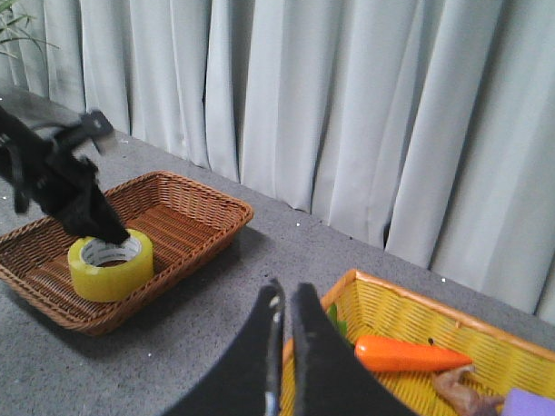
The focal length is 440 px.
Need depth of point [25, 103] from the camera. (Unit: millimetres)
1253 millimetres
Let me know whether point [130, 259] is farther from the camera than 400 millimetres.
Yes
I'm checking: point [150, 104] further than 2000 millimetres from the camera?
No
Which is farther out, point [192, 371] or point [127, 185]?
Point [127, 185]
the depth at point [253, 49] (millimetres)?
772 millimetres
Give me the depth of point [302, 397]. (Unit: millimetres)
68 millimetres
Point [302, 397] is how far from point [127, 185] (millimetres)?
759 millimetres
